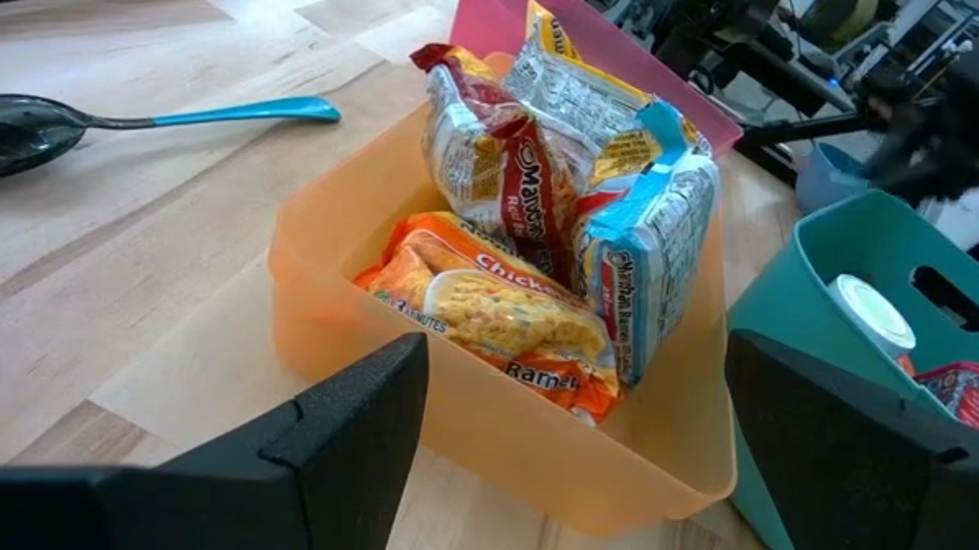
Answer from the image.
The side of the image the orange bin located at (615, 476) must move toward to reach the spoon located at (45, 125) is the left.
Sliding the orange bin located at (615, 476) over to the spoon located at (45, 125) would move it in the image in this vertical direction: up.
